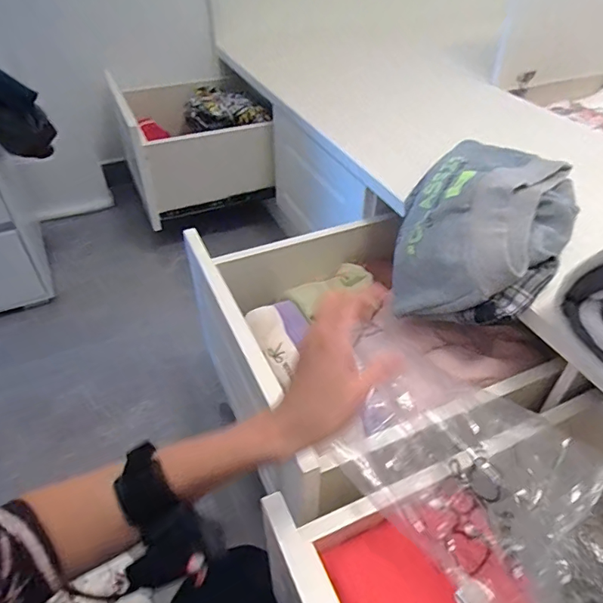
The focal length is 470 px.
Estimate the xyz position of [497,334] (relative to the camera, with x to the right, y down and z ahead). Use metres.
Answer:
(0.303, 0.051, 0.723)

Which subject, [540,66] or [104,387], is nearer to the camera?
[104,387]

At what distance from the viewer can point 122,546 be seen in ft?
1.136

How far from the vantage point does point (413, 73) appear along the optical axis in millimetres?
1696

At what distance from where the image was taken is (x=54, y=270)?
4.539ft

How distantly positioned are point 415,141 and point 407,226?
3.979ft

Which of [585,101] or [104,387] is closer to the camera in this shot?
[104,387]

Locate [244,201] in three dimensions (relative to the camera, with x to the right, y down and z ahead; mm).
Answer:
(-168, -295, 1376)

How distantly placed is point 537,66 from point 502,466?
4.098 feet

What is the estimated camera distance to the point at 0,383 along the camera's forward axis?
1.067 meters

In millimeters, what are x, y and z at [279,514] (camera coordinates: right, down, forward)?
(-22, 207, 454)

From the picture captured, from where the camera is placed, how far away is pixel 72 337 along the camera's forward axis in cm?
114.6

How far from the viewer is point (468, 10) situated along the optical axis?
1527 millimetres

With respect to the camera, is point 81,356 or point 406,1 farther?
point 406,1

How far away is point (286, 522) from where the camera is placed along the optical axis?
0.455m

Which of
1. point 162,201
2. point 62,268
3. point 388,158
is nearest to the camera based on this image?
point 162,201

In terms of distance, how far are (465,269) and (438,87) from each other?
136.0 centimetres

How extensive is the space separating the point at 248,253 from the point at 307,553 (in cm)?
52.1

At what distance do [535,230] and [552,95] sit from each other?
1.014 m

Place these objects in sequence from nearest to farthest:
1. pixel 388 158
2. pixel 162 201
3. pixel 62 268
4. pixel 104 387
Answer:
pixel 104 387, pixel 162 201, pixel 62 268, pixel 388 158

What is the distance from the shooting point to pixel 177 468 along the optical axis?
338mm

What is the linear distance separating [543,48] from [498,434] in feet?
4.043

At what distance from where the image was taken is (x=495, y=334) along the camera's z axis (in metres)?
0.723
